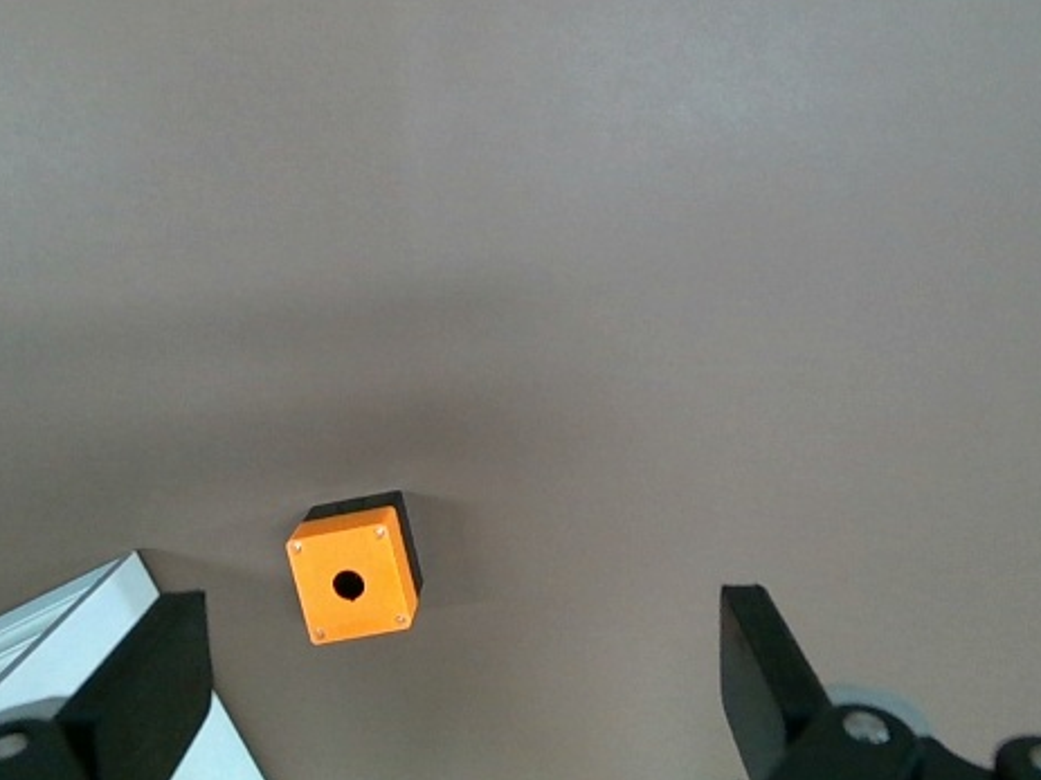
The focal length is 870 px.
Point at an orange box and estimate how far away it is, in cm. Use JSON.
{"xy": [349, 551], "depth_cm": 59.8}
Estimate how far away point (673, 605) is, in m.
0.65
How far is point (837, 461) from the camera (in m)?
0.63
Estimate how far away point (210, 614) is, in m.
0.67
